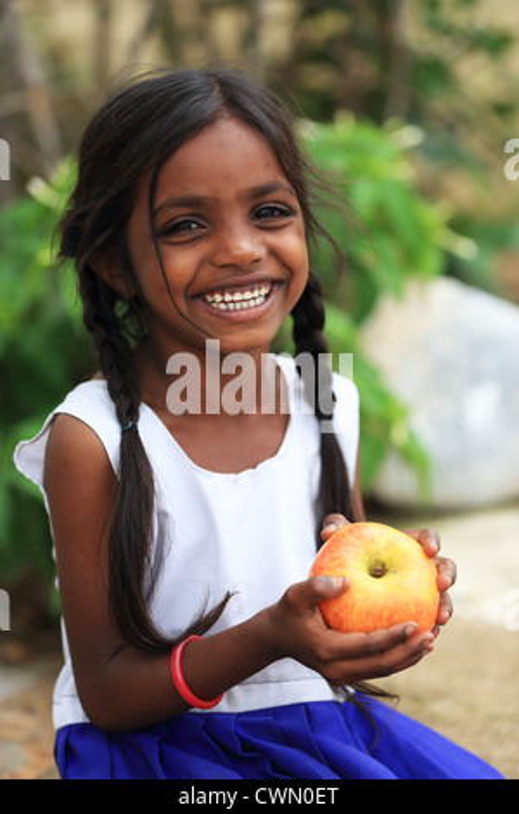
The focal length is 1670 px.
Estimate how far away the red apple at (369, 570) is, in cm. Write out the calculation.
Edge pixels: (310, 576), (437, 576)
Actual size ~ 6.6 cm
Size in pixels = 437 - 310 = 127 px
Distance = focal length * actual size / size in pixels = 1670 * 6.6 / 127 = 86.8 cm
